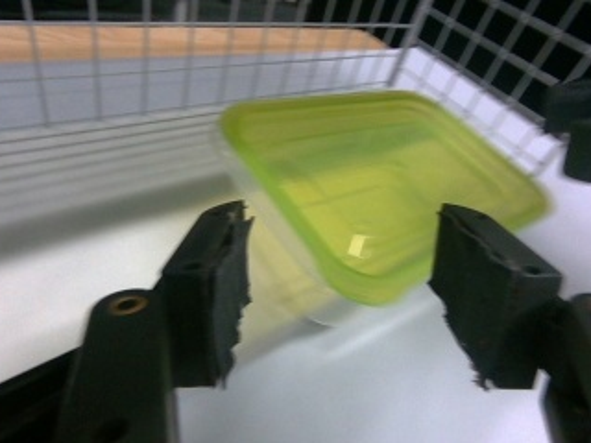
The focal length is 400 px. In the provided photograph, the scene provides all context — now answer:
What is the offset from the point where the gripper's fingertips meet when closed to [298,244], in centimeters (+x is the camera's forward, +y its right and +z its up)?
(1.6, -1.1, 0.0)

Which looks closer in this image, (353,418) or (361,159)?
(353,418)

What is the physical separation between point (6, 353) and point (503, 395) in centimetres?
20.6

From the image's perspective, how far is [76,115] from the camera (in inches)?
8.70

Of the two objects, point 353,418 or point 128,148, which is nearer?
point 353,418

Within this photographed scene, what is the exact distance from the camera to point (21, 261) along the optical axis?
0.155 m

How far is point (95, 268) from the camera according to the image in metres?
0.162

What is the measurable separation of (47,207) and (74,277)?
4.1cm

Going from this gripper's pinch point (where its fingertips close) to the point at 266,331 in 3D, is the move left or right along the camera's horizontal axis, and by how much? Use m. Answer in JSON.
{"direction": "left", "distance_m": 0.024}

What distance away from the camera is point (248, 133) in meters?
0.181

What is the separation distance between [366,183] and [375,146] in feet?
0.087

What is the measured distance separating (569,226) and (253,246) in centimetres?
26.1

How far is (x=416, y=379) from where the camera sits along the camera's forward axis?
18.1cm

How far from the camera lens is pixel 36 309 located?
14.5 cm

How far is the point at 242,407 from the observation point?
15.3 centimetres

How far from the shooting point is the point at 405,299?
0.213 meters

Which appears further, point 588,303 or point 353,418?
point 353,418

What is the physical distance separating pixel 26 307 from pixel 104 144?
0.099 metres

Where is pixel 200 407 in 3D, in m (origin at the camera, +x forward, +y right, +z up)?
(0.149, -0.035, -0.069)

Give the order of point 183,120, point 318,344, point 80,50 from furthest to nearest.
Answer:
point 80,50, point 183,120, point 318,344

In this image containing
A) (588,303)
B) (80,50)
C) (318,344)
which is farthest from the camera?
(80,50)

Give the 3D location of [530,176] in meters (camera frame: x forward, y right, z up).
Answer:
(0.208, 0.125, 0.024)

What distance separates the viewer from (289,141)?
0.196 meters

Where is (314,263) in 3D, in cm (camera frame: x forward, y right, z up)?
(12.2, 0.6, -1.3)

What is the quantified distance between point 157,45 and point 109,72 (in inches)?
3.31

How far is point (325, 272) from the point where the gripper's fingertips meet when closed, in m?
0.010

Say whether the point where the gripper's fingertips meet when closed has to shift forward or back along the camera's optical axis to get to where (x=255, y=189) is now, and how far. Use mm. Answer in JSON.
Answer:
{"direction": "forward", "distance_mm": 37}
